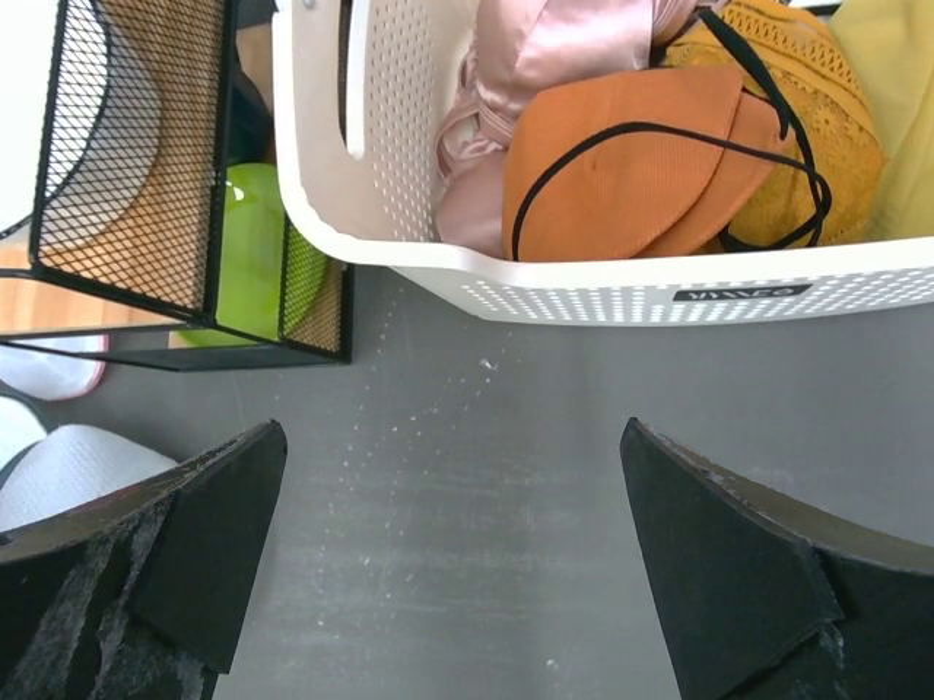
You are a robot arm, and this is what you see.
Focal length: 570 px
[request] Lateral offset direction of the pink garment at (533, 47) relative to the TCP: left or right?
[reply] Right
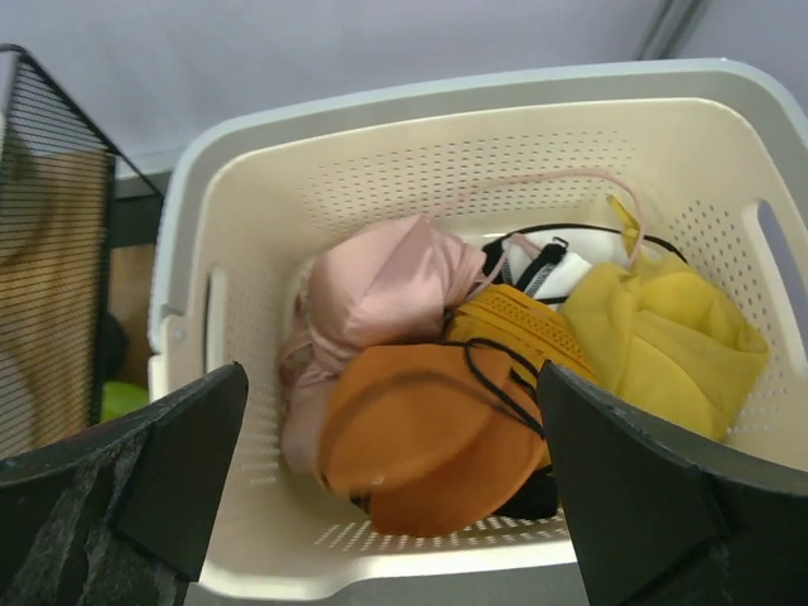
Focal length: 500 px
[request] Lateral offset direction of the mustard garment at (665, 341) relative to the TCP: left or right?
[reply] Right
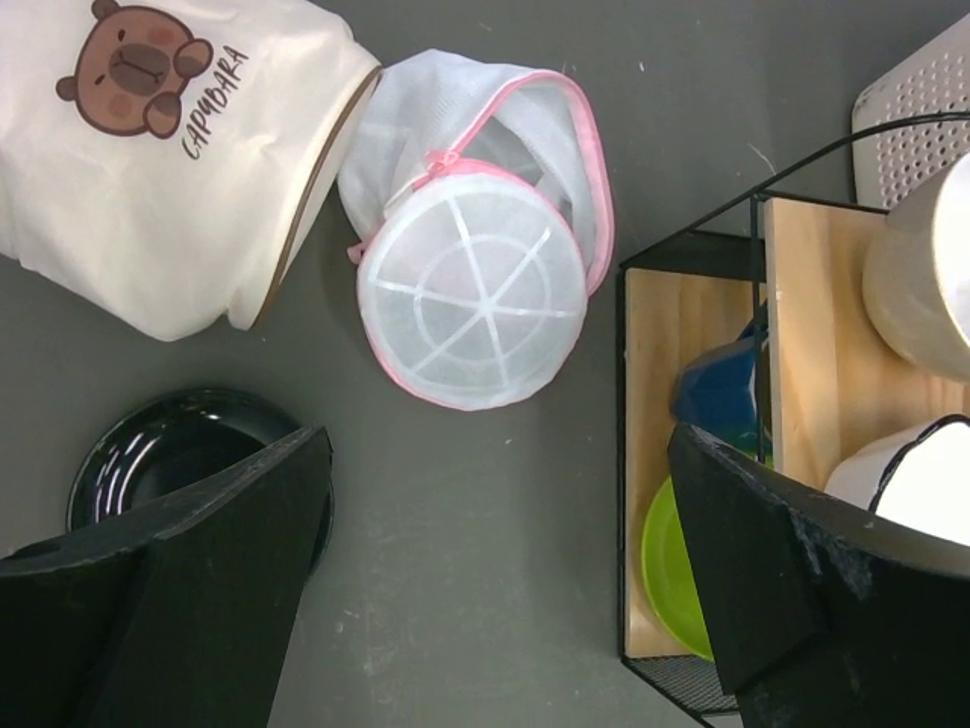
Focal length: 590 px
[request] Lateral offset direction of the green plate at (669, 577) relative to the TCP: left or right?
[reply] Right
